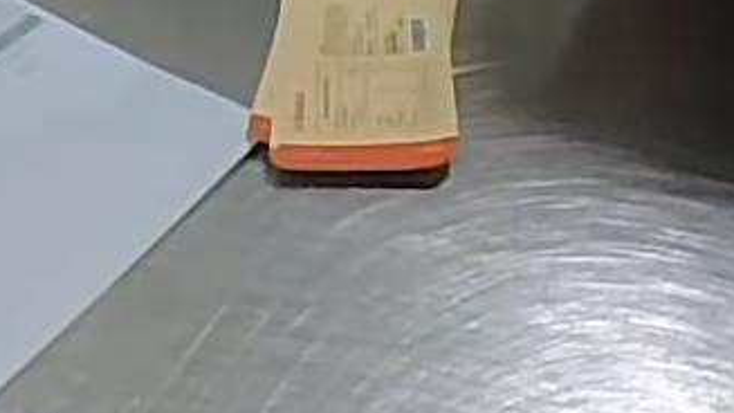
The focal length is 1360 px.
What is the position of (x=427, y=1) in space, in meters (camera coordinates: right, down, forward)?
(0.032, -0.110, 0.723)

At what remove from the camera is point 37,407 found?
0.554 metres

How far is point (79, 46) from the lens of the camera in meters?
0.706

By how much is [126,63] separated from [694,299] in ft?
0.997

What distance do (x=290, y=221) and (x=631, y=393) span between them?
175mm

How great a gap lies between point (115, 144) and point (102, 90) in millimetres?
36

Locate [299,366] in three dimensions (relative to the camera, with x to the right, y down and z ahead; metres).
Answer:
(-0.028, 0.066, 0.576)

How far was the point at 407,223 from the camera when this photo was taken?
2.055 feet

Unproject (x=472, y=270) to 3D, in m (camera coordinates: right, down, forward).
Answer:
(0.047, 0.028, 0.608)

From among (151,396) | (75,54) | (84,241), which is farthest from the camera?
(75,54)

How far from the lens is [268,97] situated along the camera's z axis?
66.6cm

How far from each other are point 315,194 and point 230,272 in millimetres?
58

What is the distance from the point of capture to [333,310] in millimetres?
596

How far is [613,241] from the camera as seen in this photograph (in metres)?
0.619

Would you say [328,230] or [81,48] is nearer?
[328,230]

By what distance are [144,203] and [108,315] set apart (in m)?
0.067

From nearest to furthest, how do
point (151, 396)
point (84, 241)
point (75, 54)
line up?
point (151, 396) < point (84, 241) < point (75, 54)

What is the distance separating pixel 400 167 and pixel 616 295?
0.391 ft

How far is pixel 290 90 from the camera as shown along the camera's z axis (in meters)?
0.676

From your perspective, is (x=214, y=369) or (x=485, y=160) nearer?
(x=214, y=369)

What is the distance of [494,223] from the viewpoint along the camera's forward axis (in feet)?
2.051

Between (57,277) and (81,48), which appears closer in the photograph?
(57,277)

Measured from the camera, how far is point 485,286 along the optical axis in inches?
23.68
